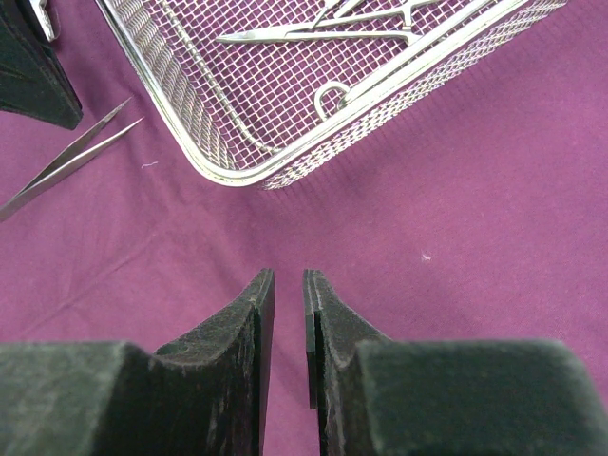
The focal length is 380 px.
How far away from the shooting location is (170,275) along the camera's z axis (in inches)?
9.16

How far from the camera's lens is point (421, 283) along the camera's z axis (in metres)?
0.209

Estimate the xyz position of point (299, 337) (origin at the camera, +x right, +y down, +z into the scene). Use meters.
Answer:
(-0.004, 0.062, 0.217)

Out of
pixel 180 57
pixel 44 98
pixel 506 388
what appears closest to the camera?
pixel 506 388

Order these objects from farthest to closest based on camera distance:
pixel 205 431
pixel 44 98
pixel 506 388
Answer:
pixel 44 98, pixel 205 431, pixel 506 388

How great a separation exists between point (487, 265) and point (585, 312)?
0.054 meters

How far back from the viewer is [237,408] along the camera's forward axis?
64 mm

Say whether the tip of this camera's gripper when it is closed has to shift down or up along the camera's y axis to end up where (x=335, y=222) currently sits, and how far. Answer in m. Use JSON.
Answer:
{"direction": "up", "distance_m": 0.022}

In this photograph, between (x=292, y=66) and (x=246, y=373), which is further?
(x=292, y=66)

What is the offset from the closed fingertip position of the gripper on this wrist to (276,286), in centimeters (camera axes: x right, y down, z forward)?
(-1.0, 1.5, 7.2)

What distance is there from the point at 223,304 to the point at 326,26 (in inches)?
6.89

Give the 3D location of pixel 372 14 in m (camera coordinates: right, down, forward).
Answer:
(0.038, -0.121, 0.209)

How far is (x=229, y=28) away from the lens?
229 millimetres

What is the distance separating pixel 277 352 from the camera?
0.219 m

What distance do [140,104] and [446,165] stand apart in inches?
7.64

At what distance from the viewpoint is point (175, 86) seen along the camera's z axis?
193mm

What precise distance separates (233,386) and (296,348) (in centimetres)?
16.2

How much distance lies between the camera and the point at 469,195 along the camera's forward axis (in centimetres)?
20.7

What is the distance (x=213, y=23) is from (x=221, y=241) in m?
0.136

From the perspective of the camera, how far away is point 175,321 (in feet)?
0.758

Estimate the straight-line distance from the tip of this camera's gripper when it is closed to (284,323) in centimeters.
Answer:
7.8

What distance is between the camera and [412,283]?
0.210m

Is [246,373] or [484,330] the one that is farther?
[484,330]

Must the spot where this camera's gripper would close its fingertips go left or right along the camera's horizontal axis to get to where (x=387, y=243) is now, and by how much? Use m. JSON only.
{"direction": "right", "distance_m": 0.053}

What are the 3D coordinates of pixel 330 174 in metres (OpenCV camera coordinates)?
(0.014, -0.032, 0.220)

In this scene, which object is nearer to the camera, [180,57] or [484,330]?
[484,330]

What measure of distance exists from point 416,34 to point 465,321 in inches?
6.39
